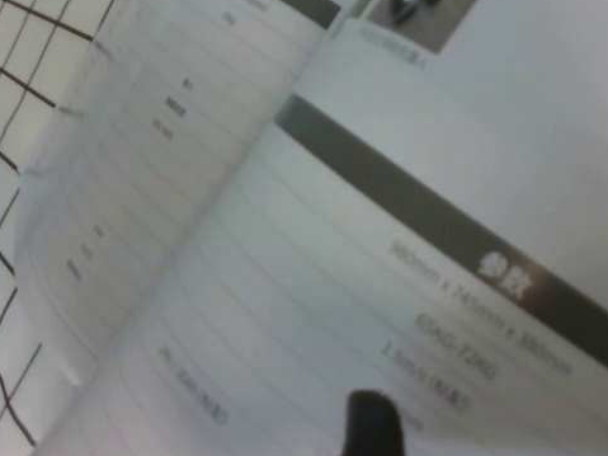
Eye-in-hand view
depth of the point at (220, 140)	25 cm
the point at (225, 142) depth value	25 cm
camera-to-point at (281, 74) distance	24 cm
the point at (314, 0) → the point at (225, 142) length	5 cm
